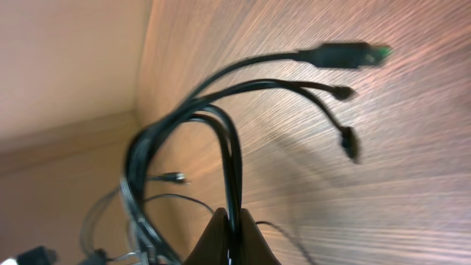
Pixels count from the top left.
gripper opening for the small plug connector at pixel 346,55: 0.022 meters
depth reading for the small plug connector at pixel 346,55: 0.213 meters
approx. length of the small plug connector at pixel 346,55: 0.085 meters
